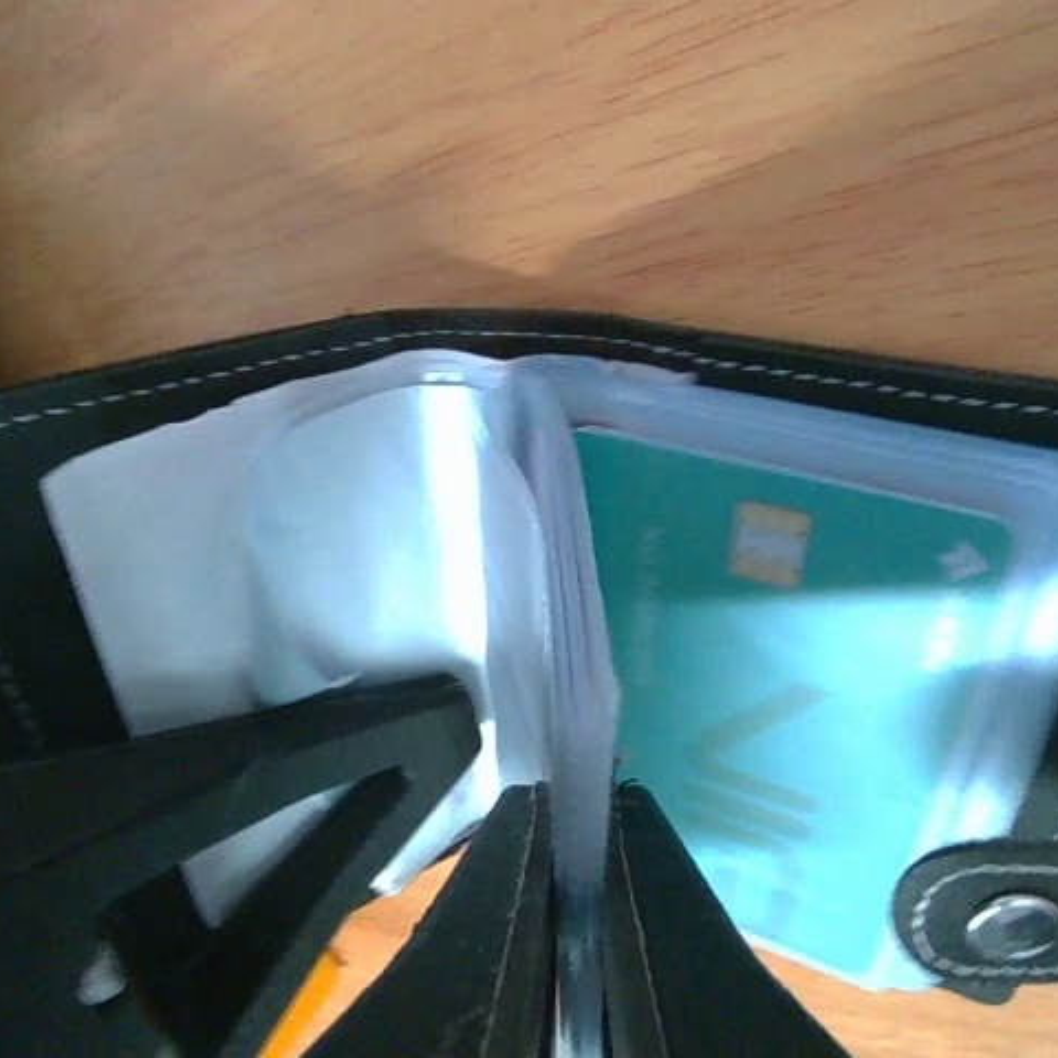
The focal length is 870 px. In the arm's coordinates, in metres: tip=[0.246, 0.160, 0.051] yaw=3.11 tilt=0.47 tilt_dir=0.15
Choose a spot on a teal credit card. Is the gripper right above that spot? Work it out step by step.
Teal credit card: at (801, 618)
Where the gripper would land: (678, 664)
Error right in the picture ≈ 0.015 m
Error up in the picture ≈ 0.011 m
Picture right, in the arm's axes = (cos(yaw), sin(yaw)) = (cos(3.11), sin(3.11)) = (-1.000, 0.032)
Picture up, in the arm's axes = (-sin(yaw), cos(yaw)) = (-0.032, -1.000)
Move = error right * picture right + error up * picture up = 0.015 * (-1.000, 0.032) + 0.011 * (-0.032, -1.000) = (-0.015, -0.011) m
Target = tip + move = (0.246, 0.160) + (-0.015, -0.011) = (0.231, 0.149) m
Length of the move = sqrt((-0.015)^2 + (-0.011)^2) = 0.019 m
Lined up (within 0.02 m)? 0.019 < 0.02, so yes
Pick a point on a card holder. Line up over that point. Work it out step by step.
Card holder: at (1054, 902)
Where the gripper would land: (678, 664)
Error right in the picture ≈ 0.048 m
Error up in the picture ≈ 0.000 m
Picture right, in the arm's axes = (cos(yaw), sin(yaw)) = (cos(3.11), sin(3.11)) = (-1.000, 0.032)
Picture up, in the arm's axes = (-sin(yaw), cos(yaw)) = (-0.032, -1.000)
Move = error right * picture right + error up * picture up = 0.048 * (-1.000, 0.032) + 0.000 * (-0.032, -1.000) = (-0.048, 0.002) m
Target = tip + move = (0.246, 0.160) + (-0.048, 0.002) = (0.198, 0.162) m
Length of the move = sqrt((-0.048)^2 + 0.002^2) = 0.048 m
Lined up before moving (within 0.02 m)? 0.048 >= 0.02, so no
